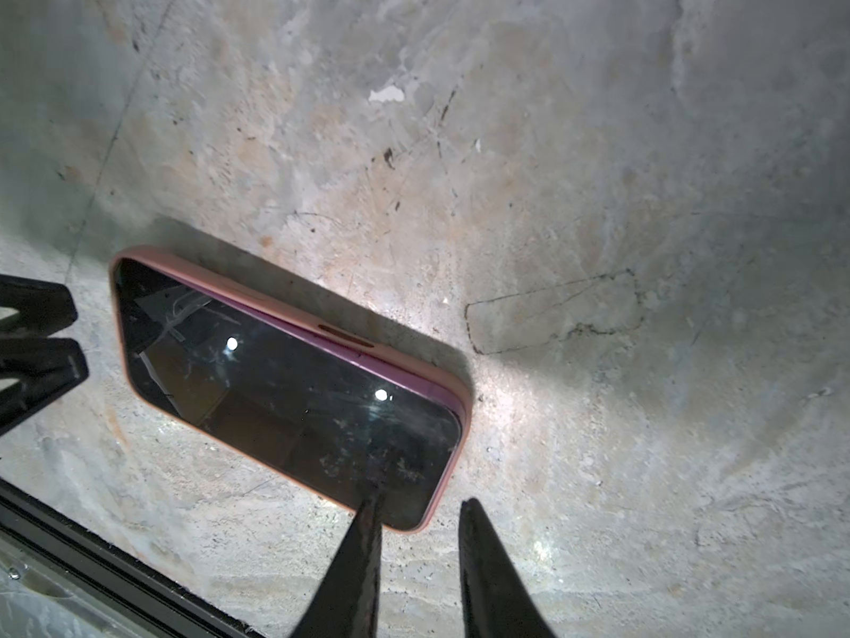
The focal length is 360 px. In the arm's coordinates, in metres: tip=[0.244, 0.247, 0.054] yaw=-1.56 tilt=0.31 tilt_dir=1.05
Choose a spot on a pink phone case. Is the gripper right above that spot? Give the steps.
Pink phone case: pixel (430, 382)
Where the gripper would land: (441, 433)
Offset right in the picture ≈ -0.005 m
Offset up in the picture ≈ 0.017 m
Picture right, in the arm's axes = (cos(yaw), sin(yaw)) = (cos(-1.56), sin(-1.56)) = (0.011, -1.000)
Picture up, in the arm's axes = (-sin(yaw), cos(yaw)) = (1.000, 0.011)
Move = offset right × picture right + offset up × picture up = -0.005 × (0.011, -1.000) + 0.017 × (1.000, 0.011) = (0.017, 0.005) m
New position = tip + move = (0.244, 0.247) + (0.017, 0.005) = (0.261, 0.252) m
Length of the move = √(0.017² + 0.005²) = 0.018 m
Lined up (within 0.02 m)? 0.018 < 0.02, so yes
